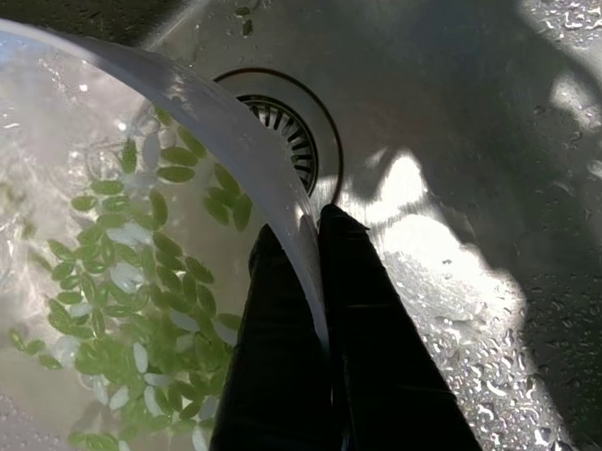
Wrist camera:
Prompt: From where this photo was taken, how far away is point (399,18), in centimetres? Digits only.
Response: 27.3

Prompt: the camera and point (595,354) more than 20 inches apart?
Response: No

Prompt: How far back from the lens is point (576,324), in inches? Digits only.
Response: 11.6

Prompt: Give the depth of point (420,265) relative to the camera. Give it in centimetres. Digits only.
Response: 30.9

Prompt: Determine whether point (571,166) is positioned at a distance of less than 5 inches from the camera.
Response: No

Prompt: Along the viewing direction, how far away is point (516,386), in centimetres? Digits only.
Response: 31.3

